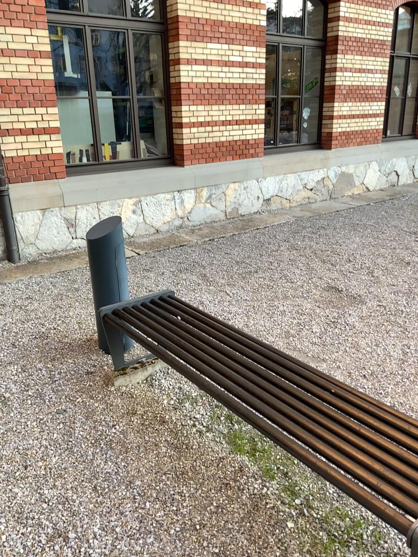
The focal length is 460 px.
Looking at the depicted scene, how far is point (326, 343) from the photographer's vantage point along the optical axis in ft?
11.3

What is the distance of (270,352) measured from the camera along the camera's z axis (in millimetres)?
2316

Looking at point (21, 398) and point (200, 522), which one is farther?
point (21, 398)

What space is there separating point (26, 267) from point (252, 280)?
2.41 meters

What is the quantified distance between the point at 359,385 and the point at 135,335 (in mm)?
1438

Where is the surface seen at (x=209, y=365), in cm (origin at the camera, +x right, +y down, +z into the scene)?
(0, 45, 221)

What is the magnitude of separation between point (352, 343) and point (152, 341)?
1.67 metres

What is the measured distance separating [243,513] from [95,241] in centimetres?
187

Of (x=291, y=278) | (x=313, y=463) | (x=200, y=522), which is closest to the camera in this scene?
(x=313, y=463)

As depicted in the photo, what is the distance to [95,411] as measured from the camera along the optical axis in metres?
2.66

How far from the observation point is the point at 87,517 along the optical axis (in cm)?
195

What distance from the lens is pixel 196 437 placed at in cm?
245

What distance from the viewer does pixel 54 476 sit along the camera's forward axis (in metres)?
2.18

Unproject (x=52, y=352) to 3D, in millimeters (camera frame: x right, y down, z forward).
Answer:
(-1113, 573, 3293)

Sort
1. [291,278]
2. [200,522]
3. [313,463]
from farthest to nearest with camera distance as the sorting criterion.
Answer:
1. [291,278]
2. [200,522]
3. [313,463]

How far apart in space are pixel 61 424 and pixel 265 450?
3.69 feet

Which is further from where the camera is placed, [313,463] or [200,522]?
[200,522]

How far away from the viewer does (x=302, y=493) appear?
2.05 metres

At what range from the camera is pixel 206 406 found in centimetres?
271

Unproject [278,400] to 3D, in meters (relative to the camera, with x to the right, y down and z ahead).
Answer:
(0.30, 0.54, 1.93)

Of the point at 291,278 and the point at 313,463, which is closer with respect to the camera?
the point at 313,463

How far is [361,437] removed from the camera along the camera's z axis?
1704 mm

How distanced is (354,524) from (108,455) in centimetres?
119
